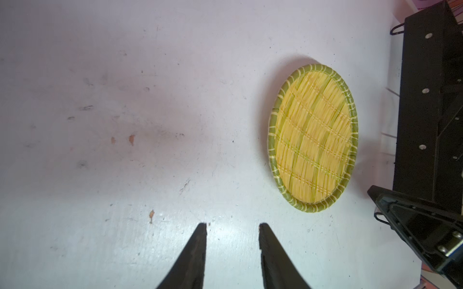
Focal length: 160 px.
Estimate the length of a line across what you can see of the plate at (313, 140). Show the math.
True span ≈ 17.4 cm
Edges: (309, 212), (316, 64)
Apparent span = √((316 - 309)² + (212 - 64)²) = 148 px
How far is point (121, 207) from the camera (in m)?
0.129
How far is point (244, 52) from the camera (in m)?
0.178
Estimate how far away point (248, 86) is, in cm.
18.2
